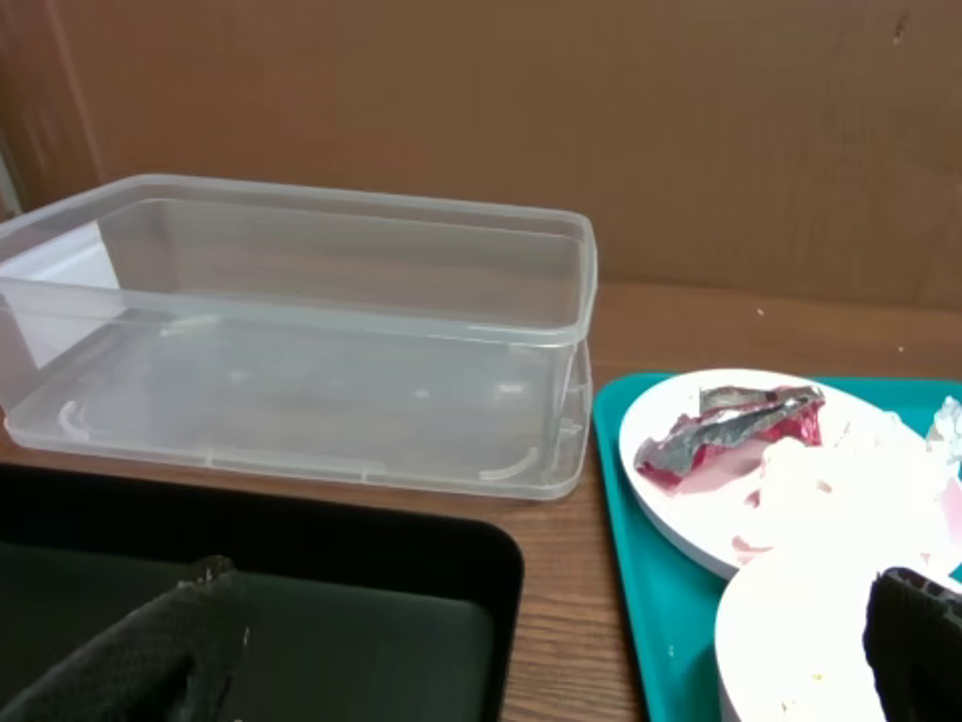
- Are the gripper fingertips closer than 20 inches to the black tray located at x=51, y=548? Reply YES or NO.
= YES.
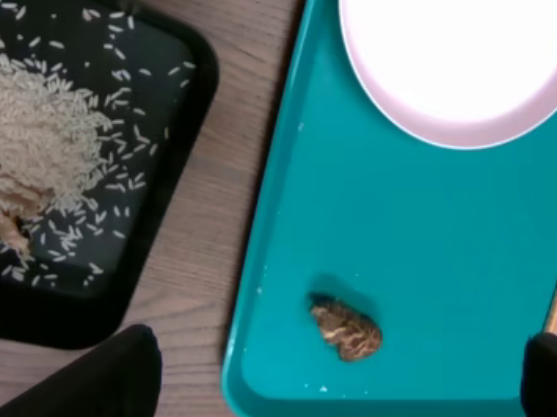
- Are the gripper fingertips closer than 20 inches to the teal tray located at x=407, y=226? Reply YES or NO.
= YES.
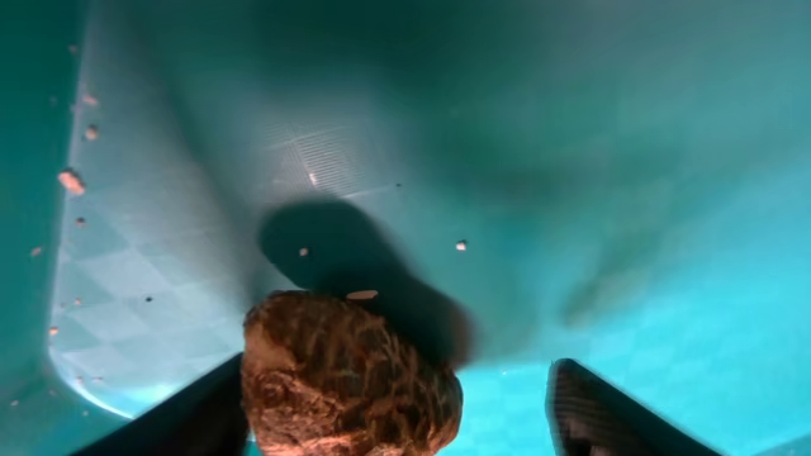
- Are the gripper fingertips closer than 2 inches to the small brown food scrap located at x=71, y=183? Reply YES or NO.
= NO.
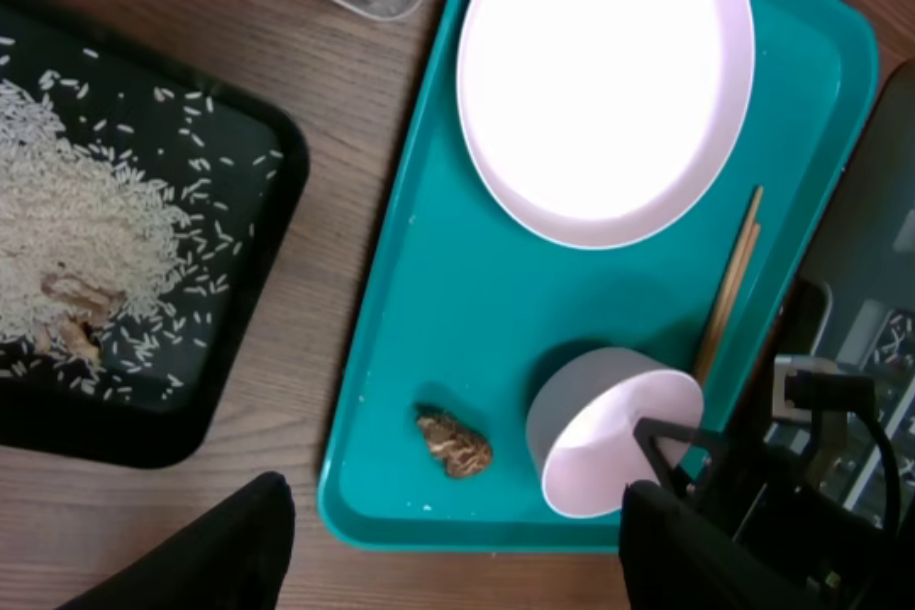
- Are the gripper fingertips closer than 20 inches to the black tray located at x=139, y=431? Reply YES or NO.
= YES.
